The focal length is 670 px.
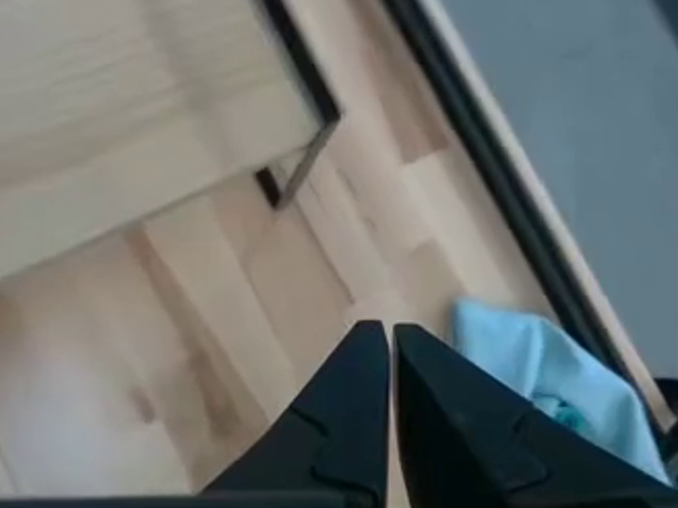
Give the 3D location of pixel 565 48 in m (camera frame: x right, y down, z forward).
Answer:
(0.501, -0.456, 1.474)

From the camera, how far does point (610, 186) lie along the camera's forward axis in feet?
4.71

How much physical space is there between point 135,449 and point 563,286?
0.31 m

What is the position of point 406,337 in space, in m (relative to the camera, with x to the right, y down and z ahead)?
(0.010, 0.012, 0.099)

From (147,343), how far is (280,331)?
0.274ft

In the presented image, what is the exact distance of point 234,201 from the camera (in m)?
0.45

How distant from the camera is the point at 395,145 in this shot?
0.48 metres

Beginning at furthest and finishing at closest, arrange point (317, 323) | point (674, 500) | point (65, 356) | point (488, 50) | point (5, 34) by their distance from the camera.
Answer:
point (488, 50)
point (317, 323)
point (65, 356)
point (5, 34)
point (674, 500)

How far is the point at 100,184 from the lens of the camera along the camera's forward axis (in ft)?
0.95

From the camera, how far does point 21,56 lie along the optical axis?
292mm

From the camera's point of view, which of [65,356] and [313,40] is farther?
[313,40]

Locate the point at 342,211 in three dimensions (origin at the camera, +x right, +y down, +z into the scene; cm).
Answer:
(0.2, -2.9, 46.5)

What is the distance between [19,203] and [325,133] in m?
0.14

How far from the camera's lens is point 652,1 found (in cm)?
155.8

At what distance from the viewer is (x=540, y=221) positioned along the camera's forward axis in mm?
481

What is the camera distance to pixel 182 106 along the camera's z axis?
0.30 meters

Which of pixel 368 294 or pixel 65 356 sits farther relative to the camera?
pixel 368 294

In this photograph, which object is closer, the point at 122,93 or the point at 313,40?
the point at 122,93

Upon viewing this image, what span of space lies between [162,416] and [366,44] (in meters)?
0.29

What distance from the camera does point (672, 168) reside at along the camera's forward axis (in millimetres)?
1484

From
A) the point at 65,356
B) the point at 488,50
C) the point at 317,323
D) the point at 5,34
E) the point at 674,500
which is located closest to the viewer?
the point at 674,500

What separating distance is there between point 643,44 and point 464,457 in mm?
1688

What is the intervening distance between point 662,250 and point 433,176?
1.15m
